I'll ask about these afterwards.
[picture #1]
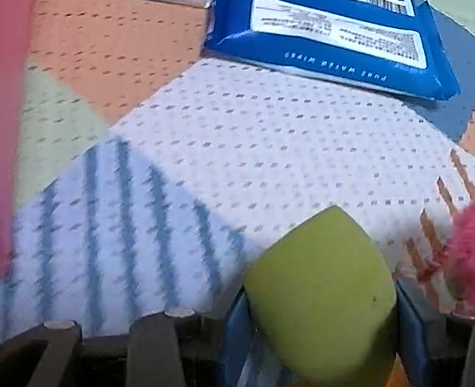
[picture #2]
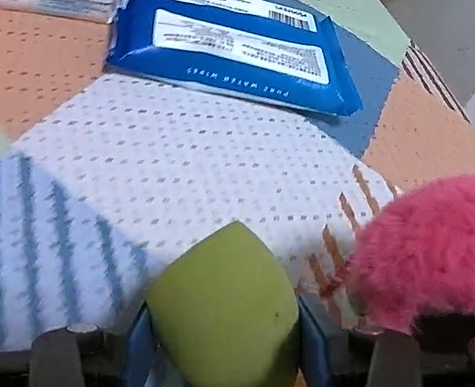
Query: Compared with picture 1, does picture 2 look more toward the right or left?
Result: Right
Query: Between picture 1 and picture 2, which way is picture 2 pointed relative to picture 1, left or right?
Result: Right
